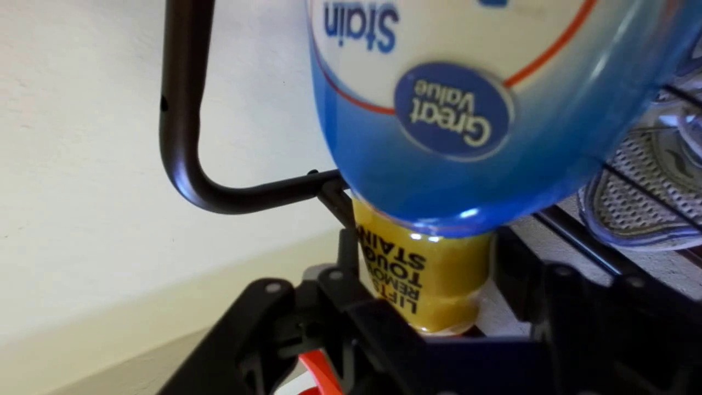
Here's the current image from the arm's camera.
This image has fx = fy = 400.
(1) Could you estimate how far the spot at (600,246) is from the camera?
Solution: 27.7 cm
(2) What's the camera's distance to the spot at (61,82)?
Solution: 41.6 cm
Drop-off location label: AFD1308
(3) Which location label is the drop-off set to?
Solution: The drop-off is set to AFD1308.
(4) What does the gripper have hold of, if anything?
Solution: It looks to be gripping the yellow part of an upside-down bottle.
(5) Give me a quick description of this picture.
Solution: A wrist-view shot of a black gripper at an upside-down blue and yellow Great Value stain remover bottle, with a dark metal rack, a pale wall and a grey shoe around it.
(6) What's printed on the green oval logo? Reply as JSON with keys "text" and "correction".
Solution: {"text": "Great Value", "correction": "the oval logo is blue, not green"}
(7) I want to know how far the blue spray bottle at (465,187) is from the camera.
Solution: 10.9 cm
